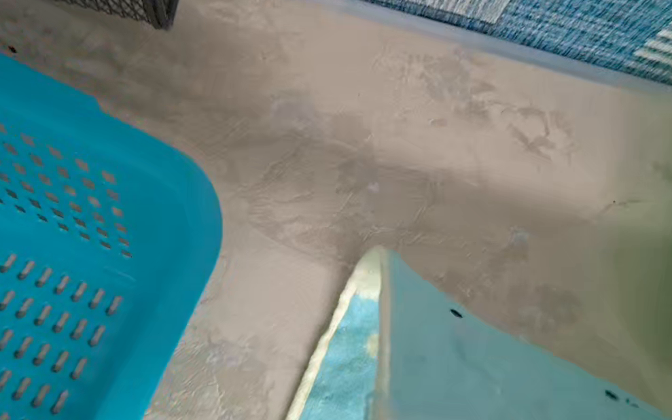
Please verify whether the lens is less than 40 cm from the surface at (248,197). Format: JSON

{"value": true}

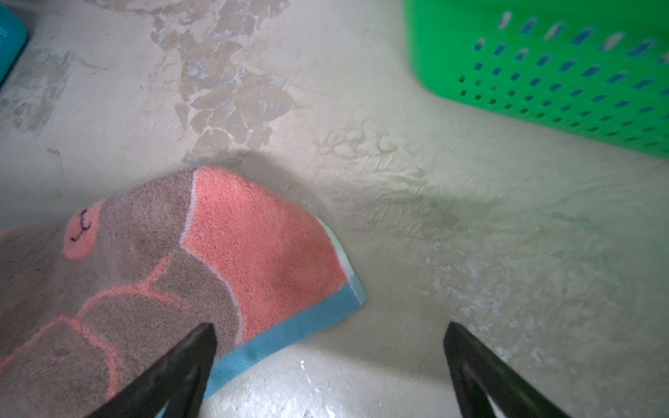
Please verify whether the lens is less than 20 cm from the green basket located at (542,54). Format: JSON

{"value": true}

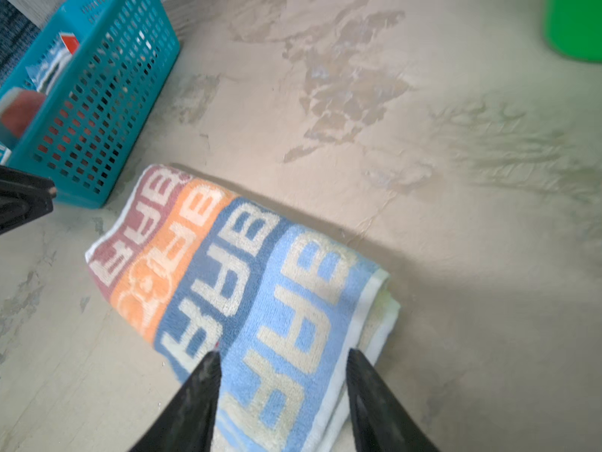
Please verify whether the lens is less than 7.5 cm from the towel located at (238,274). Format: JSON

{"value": false}

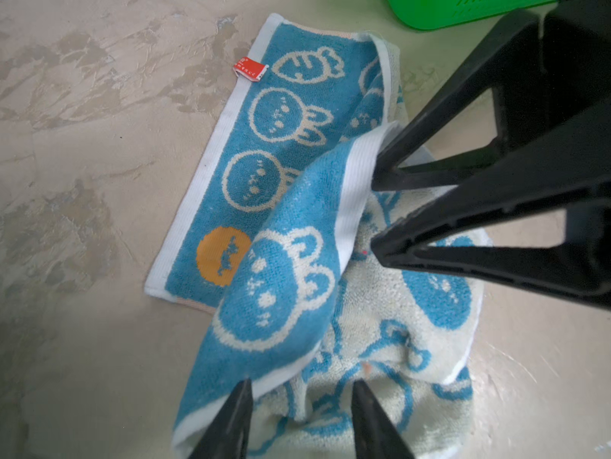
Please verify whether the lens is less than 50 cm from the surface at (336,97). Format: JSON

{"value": true}

